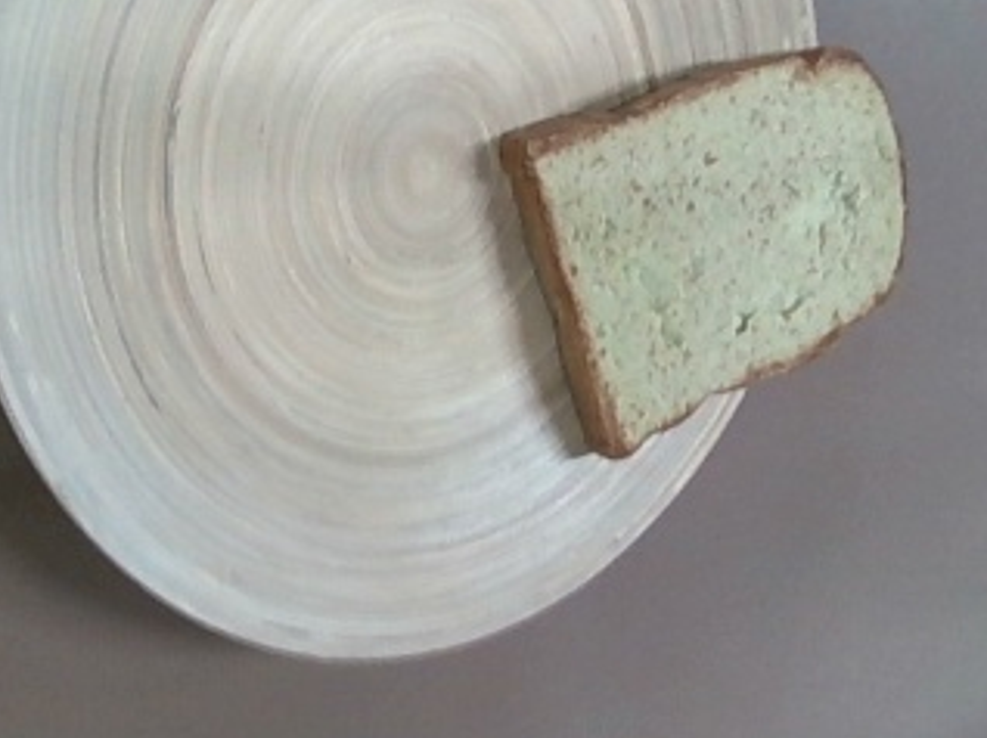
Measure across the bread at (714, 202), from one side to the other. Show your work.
Physical size ≈ 11.0 cm
Edges: (677, 83), (768, 373)
Size in pixels = √((768 − 677)² + (373 − 83)²) = 304 px
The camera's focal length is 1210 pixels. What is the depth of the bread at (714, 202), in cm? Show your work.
Depth = focal length × physical size ÷ size in pixels = 1210 × 11.0 ÷ 304 = 43.8 cm
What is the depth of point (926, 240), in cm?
58.7
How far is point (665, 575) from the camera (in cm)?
51.6
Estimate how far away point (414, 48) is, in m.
0.362
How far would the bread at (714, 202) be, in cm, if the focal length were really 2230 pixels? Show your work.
Depth = focal length × physical size ÷ size in pixels = 2230 × 11.0 ÷ 304 = 80.7 cm
